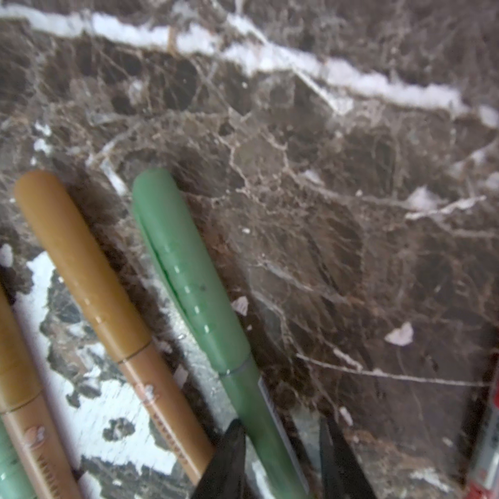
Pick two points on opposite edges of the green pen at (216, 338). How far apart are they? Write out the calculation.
True span ~ 1.3 cm
Endpoints: (200, 346), (241, 327)
Apparent span = sqrt((241 - 200)**2 + (346 - 327)**2) = 45 px
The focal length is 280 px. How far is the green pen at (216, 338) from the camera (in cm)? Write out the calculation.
Distance = focal length * true span / apparent span = 280 * 1.3 / 45 = 8.1 cm
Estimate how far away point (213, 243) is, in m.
0.090
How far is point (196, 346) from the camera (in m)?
0.098
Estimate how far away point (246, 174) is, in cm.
8.4
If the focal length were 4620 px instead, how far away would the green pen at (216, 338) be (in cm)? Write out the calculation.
Distance = focal length * true span / apparent span = 4620 * 1.3 / 45 = 133.5 cm
